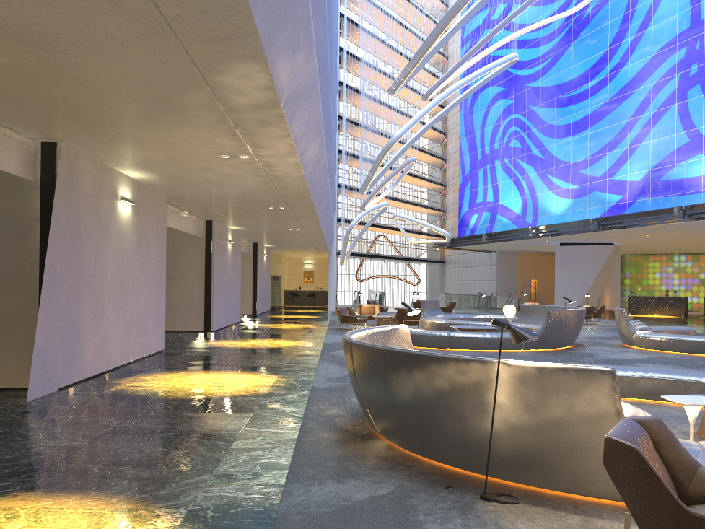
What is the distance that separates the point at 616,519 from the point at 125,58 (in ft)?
17.3

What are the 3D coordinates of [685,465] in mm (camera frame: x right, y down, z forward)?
(1911, 1150, 3641)

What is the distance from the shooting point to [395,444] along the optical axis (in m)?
5.82

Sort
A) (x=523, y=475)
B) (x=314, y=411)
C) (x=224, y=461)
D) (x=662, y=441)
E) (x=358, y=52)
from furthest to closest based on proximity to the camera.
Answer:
(x=358, y=52)
(x=314, y=411)
(x=224, y=461)
(x=523, y=475)
(x=662, y=441)

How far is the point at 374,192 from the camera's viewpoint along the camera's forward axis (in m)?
34.3

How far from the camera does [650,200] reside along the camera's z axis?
28.6m

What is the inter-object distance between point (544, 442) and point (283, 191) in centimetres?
986

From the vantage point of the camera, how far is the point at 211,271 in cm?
1962

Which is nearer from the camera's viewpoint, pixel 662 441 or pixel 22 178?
pixel 662 441

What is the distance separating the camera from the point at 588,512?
4276 millimetres

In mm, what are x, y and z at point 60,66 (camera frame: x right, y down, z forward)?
(-2642, -1786, 5825)

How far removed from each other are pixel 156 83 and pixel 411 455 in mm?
4278

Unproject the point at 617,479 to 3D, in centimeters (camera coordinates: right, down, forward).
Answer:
(135, 109, 322)

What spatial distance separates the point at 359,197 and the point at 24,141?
151 ft

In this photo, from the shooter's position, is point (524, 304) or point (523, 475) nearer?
point (523, 475)

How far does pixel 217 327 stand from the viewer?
2034 centimetres

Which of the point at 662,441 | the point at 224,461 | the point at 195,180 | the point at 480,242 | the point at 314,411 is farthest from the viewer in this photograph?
the point at 480,242

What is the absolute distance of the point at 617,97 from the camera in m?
30.8

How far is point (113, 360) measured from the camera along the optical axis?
36.0 ft

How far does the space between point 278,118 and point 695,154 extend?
24156 millimetres

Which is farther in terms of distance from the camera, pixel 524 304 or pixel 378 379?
pixel 524 304

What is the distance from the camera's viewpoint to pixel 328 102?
17.9 meters

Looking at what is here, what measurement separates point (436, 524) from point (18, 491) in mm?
2986
